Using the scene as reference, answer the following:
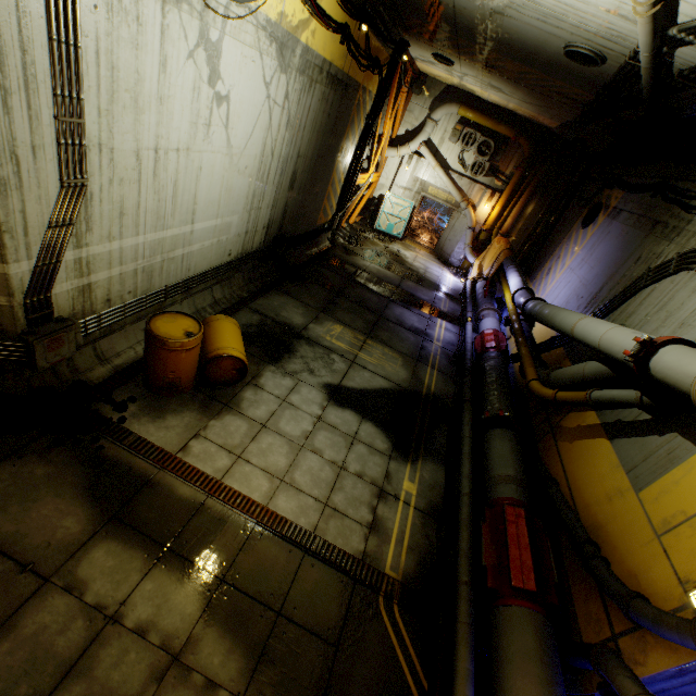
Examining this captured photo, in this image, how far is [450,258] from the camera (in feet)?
62.8

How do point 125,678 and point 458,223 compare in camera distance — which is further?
point 458,223

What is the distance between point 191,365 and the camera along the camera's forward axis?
5.60 meters

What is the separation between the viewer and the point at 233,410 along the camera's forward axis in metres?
5.98

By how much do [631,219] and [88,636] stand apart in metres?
12.4

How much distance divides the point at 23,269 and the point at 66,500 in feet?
8.96

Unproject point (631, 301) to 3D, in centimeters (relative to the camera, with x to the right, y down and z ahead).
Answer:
(573, -93, 704)

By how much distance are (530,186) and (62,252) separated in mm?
18187

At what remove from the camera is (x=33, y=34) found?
3119 mm

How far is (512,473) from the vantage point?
20.0ft

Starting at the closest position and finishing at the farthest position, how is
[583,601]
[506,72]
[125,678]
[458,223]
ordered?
[125,678] → [583,601] → [506,72] → [458,223]

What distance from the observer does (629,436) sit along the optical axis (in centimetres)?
545

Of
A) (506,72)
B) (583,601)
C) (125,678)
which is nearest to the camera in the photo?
(125,678)

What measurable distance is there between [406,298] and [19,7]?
11.2 meters

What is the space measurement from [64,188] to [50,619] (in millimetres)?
4446

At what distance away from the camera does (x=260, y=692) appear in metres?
3.40

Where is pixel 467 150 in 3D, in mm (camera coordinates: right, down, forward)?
(5833, -9669, 17047)

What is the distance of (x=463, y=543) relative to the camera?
17.1ft

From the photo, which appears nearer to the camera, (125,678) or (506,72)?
(125,678)

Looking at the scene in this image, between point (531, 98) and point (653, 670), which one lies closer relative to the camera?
point (653, 670)

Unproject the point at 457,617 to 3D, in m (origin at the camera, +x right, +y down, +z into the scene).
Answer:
(1.38, 3.40, 4.39)

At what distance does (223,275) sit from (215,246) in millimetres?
995

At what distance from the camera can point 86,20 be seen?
3.43 meters
